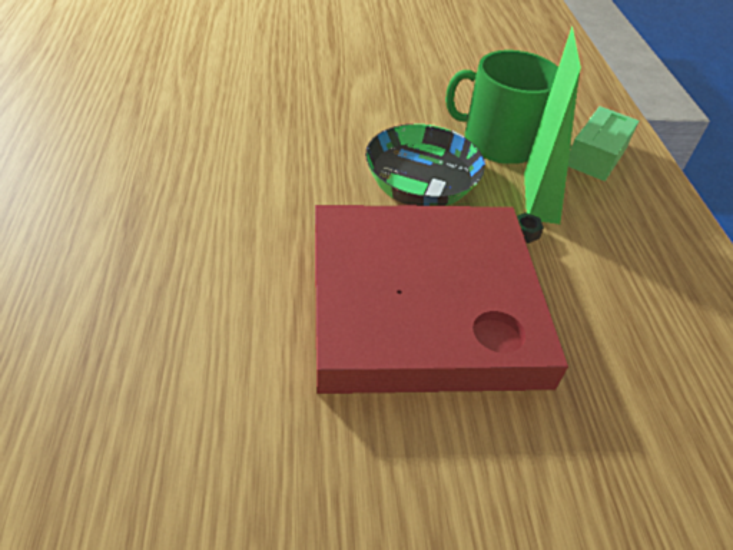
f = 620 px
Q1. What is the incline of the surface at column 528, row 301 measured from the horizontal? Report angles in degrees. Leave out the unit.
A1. 0

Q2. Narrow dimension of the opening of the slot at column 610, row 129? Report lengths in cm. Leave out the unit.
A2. 1.7

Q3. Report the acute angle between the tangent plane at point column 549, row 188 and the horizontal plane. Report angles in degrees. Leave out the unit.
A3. 90

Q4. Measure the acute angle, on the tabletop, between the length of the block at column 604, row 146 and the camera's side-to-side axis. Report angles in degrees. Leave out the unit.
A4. 57

